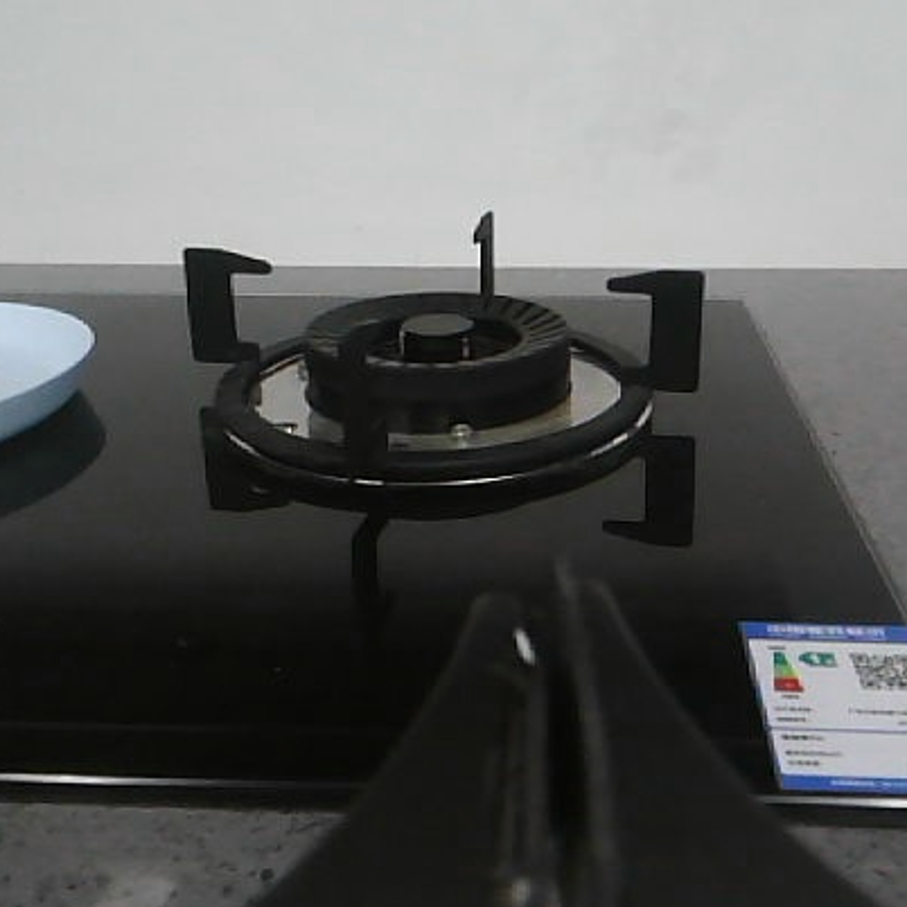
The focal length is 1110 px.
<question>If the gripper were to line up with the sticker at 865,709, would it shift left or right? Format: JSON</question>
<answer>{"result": "right"}</answer>
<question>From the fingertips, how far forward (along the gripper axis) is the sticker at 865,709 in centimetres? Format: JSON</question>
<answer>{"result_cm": 12.4}</answer>
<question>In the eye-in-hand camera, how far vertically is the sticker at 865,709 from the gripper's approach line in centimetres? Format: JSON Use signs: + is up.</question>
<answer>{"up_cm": -9.8}</answer>
